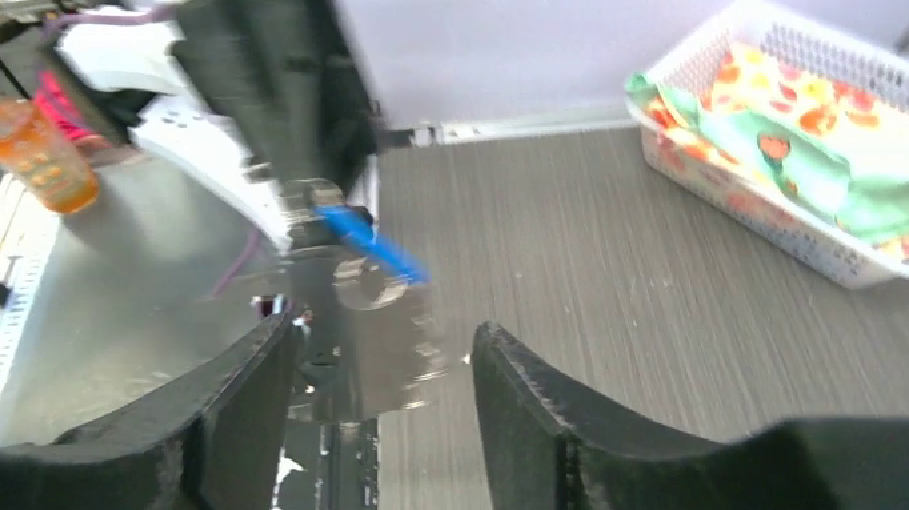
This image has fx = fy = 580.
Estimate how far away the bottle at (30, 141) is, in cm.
72.5
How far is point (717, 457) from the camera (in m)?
0.04
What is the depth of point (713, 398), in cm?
58.1
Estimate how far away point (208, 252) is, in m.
0.77
